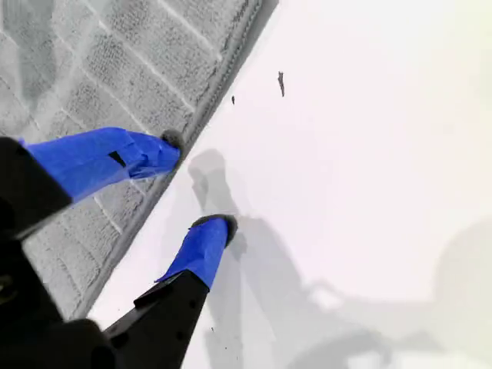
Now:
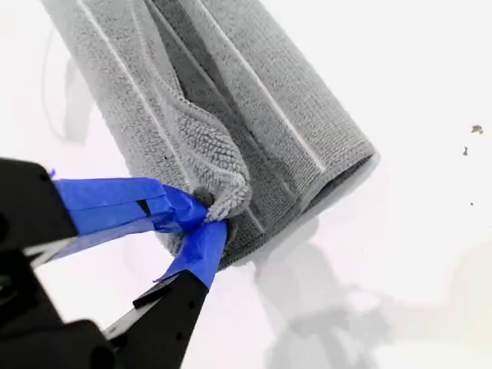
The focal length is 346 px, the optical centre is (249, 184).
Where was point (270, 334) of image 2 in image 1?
out of view
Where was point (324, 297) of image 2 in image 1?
out of view
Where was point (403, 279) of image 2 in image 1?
out of view
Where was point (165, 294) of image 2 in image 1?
on the gripper
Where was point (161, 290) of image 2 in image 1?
on the gripper
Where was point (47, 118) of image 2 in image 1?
out of view
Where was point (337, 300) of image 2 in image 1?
out of view
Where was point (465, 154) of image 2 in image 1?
hidden
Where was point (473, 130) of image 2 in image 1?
hidden
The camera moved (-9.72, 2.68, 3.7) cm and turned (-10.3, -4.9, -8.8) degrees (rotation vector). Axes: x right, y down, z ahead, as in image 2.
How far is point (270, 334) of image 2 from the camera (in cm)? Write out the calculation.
Same point in image 1: out of view, so can't triangulate
Depth by eye ~ 19.5 cm
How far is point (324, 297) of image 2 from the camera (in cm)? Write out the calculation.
Same point in image 1: out of view, so can't triangulate
Depth by eye ~ 17.4 cm
